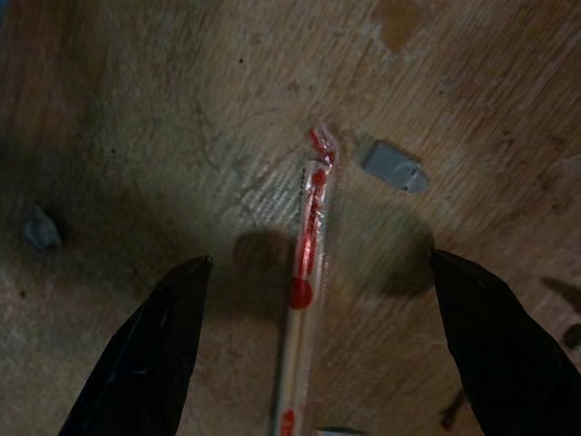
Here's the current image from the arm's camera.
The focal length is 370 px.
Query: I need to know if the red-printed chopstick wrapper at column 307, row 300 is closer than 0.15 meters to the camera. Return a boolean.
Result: true
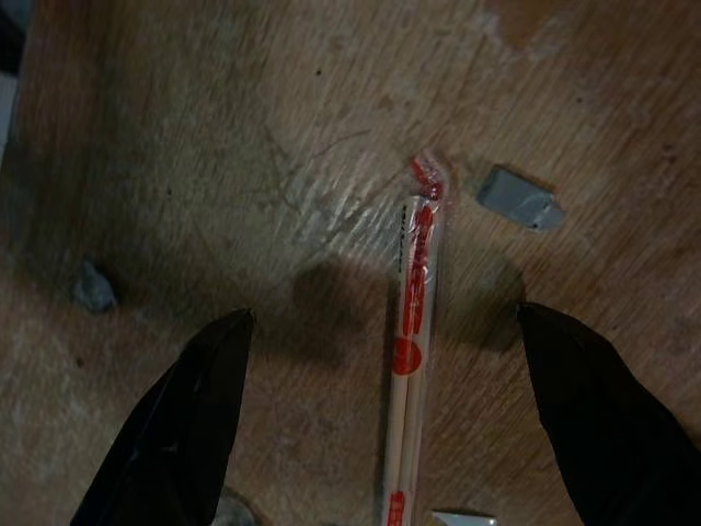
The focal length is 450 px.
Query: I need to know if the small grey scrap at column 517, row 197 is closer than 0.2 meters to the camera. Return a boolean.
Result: true
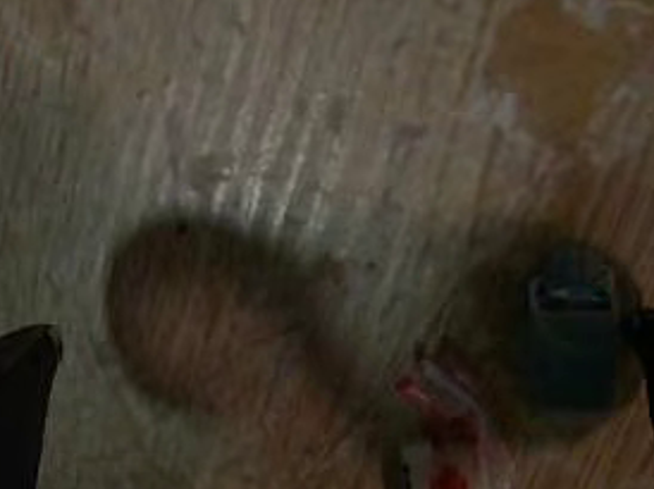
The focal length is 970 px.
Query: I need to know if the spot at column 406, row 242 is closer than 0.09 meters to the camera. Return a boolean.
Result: false
